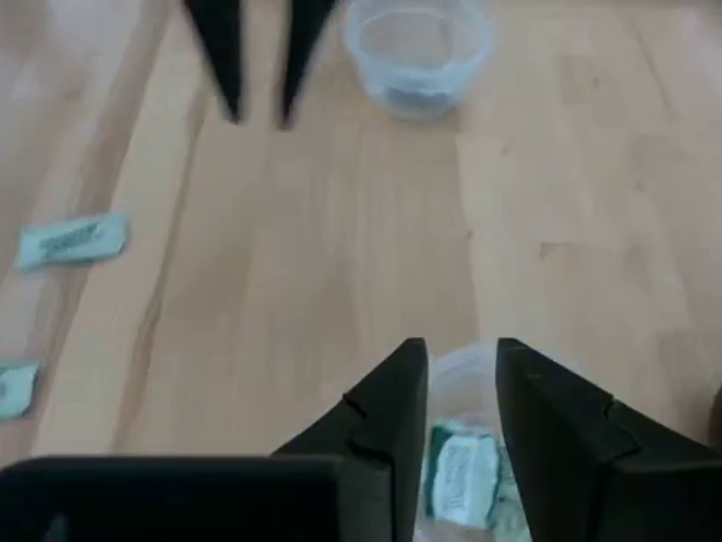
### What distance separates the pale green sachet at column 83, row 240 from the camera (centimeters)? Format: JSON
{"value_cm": 30.1}

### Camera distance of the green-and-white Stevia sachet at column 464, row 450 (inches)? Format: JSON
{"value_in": 9.4}

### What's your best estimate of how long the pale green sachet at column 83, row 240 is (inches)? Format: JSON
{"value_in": 2.5}

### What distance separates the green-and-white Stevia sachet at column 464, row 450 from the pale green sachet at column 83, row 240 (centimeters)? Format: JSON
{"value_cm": 26.1}

